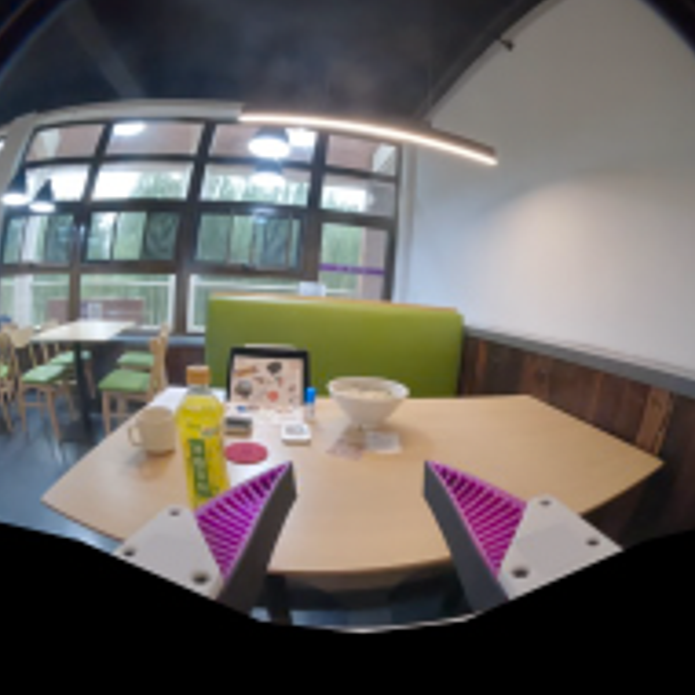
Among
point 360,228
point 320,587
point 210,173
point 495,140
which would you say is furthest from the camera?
point 360,228

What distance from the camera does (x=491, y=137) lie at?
1.65 meters

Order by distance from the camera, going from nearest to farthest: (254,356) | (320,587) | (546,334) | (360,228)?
(320,587), (254,356), (546,334), (360,228)

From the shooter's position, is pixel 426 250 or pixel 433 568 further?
pixel 426 250

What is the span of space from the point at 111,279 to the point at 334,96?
10.252 ft

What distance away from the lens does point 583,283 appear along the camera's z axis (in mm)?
1066

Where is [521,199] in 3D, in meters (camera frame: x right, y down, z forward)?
(0.965, -0.832, 1.456)

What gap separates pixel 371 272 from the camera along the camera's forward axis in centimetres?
354.1

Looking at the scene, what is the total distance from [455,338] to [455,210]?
1.18 meters

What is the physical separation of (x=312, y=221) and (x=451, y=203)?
1.53 metres

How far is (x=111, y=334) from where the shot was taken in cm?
180.4

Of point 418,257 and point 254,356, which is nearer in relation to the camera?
point 254,356

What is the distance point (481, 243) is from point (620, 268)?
44.44 inches

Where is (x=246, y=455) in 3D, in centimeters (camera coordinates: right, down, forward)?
(-20.2, 21.5, 59.1)

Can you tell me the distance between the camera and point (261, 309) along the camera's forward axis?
1516 mm

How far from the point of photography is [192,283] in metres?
3.01

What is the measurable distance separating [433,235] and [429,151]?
95.7 centimetres

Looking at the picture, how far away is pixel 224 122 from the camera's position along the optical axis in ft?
8.73

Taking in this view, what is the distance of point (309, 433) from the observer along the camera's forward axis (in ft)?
2.38

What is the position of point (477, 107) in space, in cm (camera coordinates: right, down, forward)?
(95.7, -181.9, 174.6)

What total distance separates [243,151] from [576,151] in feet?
10.21

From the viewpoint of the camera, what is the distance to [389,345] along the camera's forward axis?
164.8 centimetres

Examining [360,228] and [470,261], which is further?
[360,228]
